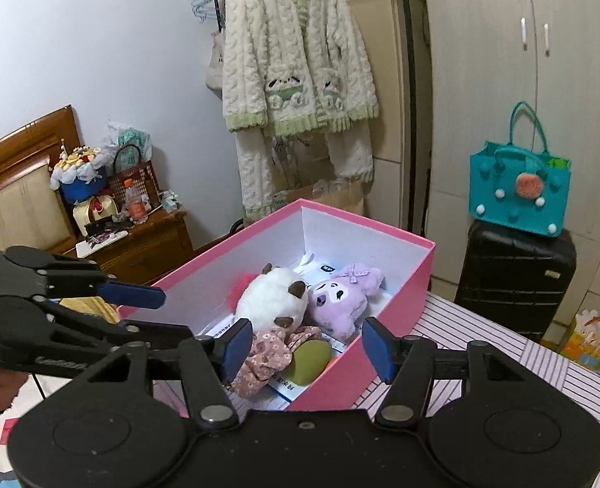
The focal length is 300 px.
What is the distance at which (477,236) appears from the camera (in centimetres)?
76.3

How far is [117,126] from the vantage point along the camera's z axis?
1.09 meters

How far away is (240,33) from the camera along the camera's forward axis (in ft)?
2.46

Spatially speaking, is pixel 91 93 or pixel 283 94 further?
pixel 91 93

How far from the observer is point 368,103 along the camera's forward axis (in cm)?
100.8

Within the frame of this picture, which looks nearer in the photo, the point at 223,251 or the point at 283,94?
the point at 223,251

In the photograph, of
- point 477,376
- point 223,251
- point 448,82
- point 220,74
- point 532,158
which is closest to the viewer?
point 477,376

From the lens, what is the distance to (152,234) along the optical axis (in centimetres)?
105.3

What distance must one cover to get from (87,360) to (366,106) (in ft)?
3.65

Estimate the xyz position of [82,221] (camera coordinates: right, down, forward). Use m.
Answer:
(-0.861, -0.098, 0.977)

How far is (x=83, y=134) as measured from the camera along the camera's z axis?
102.2cm

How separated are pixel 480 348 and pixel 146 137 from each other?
1396mm

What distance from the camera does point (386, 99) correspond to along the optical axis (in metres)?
1.08

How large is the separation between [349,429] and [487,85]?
40.09 inches

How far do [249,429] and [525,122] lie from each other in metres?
1.02

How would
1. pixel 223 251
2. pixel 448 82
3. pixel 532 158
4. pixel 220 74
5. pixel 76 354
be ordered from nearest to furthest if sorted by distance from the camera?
pixel 76 354
pixel 223 251
pixel 532 158
pixel 448 82
pixel 220 74

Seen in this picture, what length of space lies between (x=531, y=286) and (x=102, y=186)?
1.54 metres

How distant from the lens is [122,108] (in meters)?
1.10

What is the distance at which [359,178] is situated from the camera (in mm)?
1282

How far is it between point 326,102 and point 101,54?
101.9 centimetres

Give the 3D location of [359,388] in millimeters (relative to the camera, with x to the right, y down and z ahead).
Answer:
(58, 141, 269)

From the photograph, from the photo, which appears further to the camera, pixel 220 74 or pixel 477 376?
pixel 220 74

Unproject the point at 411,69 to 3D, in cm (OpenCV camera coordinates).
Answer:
(29.0, -46.6, 67.0)
